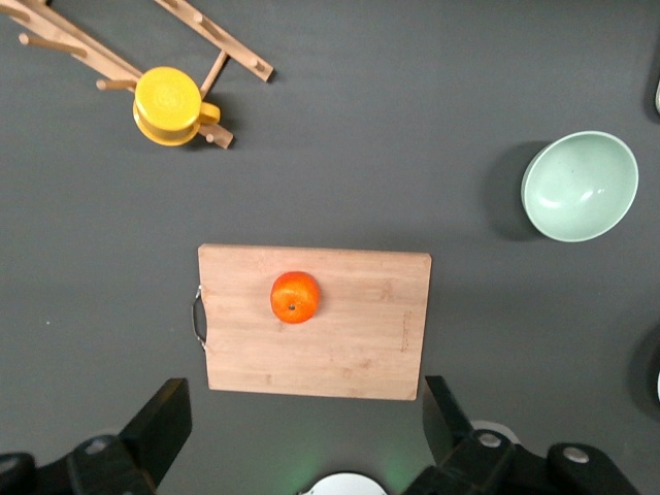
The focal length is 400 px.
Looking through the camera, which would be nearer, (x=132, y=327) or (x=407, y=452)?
(x=132, y=327)

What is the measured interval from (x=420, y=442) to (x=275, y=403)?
250 millimetres

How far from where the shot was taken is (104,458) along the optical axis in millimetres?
99

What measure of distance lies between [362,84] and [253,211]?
22.5 cm

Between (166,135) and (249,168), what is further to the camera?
(249,168)

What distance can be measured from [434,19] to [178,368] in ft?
2.05

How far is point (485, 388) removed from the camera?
629mm

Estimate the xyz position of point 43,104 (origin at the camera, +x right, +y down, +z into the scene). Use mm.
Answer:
(-391, -199, 535)

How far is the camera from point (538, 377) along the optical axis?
620 mm

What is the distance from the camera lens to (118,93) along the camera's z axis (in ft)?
1.73

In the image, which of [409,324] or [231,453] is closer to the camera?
[409,324]

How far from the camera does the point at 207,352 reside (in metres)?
0.62

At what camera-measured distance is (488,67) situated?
1.636ft

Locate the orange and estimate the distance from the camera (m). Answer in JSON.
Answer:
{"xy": [294, 296], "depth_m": 0.526}

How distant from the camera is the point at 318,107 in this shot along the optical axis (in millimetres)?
521

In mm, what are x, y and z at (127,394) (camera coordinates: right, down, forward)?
(-344, 239, 663)

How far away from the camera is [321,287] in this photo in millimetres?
578

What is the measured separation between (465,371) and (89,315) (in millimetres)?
597
